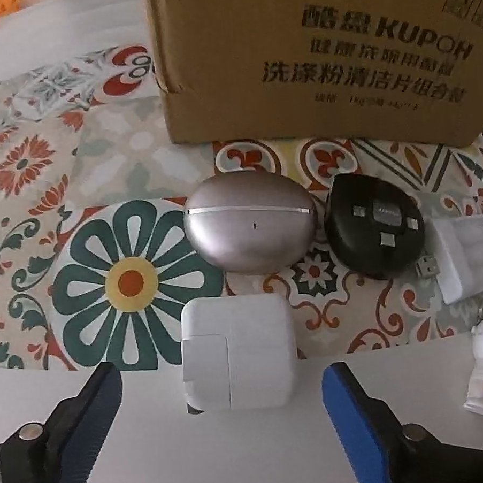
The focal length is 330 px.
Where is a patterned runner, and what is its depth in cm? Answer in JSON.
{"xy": [22, 216], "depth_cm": 17.6}
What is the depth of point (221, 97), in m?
0.151
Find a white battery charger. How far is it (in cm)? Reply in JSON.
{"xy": [476, 254], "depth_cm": 15.0}
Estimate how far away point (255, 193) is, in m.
0.143
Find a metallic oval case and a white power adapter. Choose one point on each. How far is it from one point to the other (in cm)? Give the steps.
Metallic oval case: pixel (252, 227), depth ≈ 13.7 cm
White power adapter: pixel (238, 351), depth ≈ 11.8 cm
Difference across the image ≈ 4.9 cm
Depth difference = 13.7 - 11.8 = 1.9 cm
Distance = sqrt(difference across the image^2 + depth difference^2) = sqrt(4.9^2 + 1.9^2) = 5.3 cm
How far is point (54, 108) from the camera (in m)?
0.214
